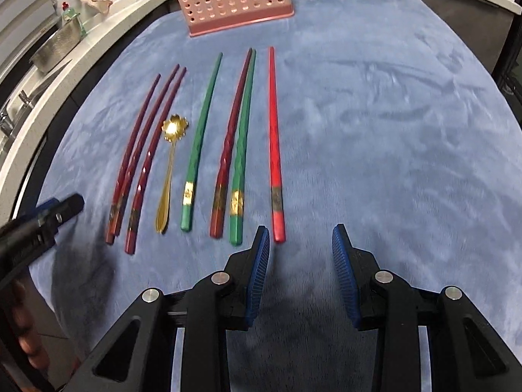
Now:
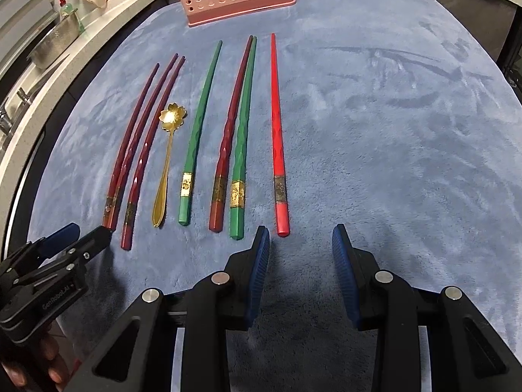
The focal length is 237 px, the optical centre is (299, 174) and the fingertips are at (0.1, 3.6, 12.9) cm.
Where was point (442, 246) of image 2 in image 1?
[430, 252]
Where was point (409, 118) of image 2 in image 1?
[401, 131]
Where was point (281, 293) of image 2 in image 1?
[278, 296]
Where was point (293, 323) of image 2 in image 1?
[288, 325]
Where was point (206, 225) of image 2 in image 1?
[207, 231]
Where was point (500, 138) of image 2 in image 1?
[491, 149]
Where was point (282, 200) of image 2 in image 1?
[279, 209]
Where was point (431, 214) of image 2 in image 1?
[420, 223]
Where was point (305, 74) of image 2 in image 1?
[302, 87]
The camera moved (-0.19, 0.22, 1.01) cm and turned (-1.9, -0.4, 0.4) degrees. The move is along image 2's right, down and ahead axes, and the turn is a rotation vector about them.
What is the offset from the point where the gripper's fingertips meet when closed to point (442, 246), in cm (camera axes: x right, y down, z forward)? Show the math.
In image 1: (430, 252)
Lens distortion: too large to triangulate
Estimated depth ≈ 12.6 cm
Right of the camera ≈ 9.1 cm
Down from the camera ≈ 4.5 cm
Offset = (right, down, depth) - fingertips = (9.1, 4.5, 12.6) - (0.1, 3.6, 12.9) = (9.0, 0.9, -0.3) cm
Is that point where the fingertips would close? no
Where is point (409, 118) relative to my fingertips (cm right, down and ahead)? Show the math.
In image 1: (401, 131)
Lens distortion: too large to triangulate
Estimated depth ≈ 17.5 cm
Right of the camera ≈ 9.0 cm
Down from the camera ≈ -4.6 cm
Offset = (right, down, depth) - fingertips = (9.0, -4.6, 17.5) - (0.1, 3.6, 12.9) = (8.9, -8.2, 4.6) cm
Is that point where the fingertips would close? no
